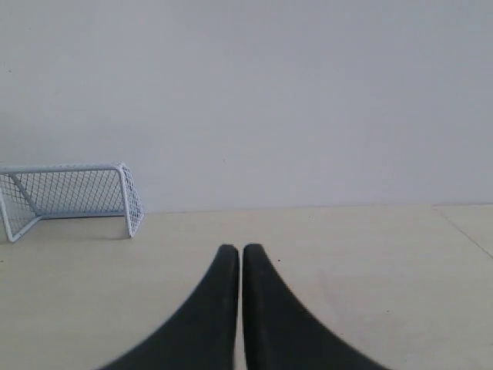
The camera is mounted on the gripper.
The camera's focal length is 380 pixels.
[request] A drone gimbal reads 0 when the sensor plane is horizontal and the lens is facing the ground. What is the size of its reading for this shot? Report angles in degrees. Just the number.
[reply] 68
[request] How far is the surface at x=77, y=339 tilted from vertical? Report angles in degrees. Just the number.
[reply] 90
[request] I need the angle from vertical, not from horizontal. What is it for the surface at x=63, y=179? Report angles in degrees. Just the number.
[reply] 17
